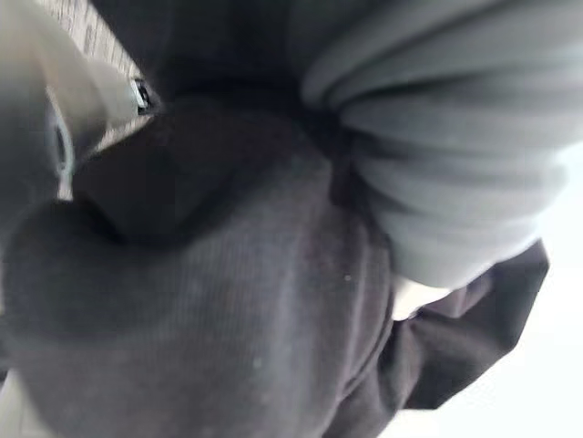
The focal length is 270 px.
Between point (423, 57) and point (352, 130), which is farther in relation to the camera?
point (352, 130)

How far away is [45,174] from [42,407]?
11.7 centimetres

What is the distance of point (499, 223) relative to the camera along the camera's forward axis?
73 millimetres

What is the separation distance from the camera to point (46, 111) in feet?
0.455

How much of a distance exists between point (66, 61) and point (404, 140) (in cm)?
19.4

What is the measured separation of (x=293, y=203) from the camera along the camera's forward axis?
0.069 meters

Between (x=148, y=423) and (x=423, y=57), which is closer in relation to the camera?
(x=423, y=57)

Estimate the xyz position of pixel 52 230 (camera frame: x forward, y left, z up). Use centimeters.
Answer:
(6.3, 5.7, -0.1)

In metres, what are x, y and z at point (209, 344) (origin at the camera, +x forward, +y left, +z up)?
(0.061, 0.020, -0.026)

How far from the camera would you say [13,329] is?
61mm

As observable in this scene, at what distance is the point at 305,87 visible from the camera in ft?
0.230

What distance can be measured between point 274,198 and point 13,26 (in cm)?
16.9

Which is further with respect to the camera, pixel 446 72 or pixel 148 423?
pixel 148 423

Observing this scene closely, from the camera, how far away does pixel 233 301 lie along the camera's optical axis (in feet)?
0.203

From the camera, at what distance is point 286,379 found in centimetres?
7.5

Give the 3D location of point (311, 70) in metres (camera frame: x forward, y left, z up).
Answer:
(0.066, -0.003, 0.037)

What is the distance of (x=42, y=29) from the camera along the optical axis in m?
0.143

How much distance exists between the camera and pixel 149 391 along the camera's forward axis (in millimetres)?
70

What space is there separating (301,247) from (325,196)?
16 mm

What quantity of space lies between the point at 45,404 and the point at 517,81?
139 mm

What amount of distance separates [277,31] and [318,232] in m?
0.051
